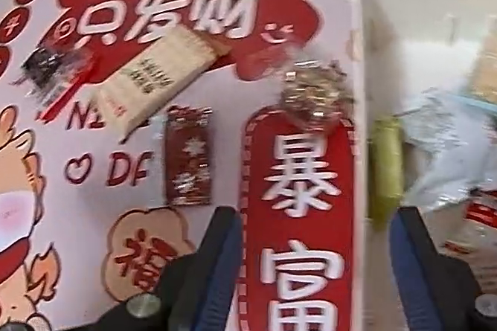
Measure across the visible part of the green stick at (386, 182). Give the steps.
Actual size ≈ 7.2 cm
Edge pixels: (386, 117), (386, 220)
Apparent size = 220 - 117 = 103 px
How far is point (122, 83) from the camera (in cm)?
39.2
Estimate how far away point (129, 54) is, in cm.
43.1
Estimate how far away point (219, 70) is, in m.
0.41
